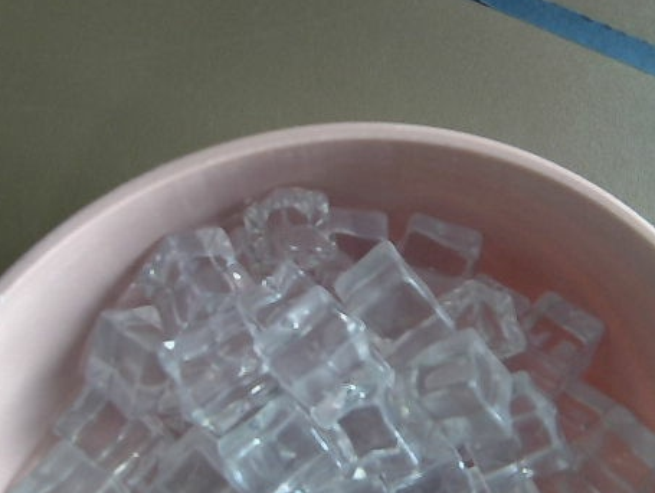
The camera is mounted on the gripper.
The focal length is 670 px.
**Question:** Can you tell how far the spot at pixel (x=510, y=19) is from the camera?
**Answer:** 0.236 metres

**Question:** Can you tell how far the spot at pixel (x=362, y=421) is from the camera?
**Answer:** 0.169 metres

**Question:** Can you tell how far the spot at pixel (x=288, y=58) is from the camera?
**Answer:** 0.231 metres

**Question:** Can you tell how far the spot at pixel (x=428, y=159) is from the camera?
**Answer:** 0.148 metres

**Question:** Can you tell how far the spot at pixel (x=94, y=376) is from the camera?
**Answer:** 0.186 metres

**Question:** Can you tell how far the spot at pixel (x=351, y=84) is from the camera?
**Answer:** 0.233 metres

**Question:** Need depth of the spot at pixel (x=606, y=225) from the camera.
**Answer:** 0.148 metres

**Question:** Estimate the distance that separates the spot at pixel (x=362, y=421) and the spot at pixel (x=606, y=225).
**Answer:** 0.076 metres

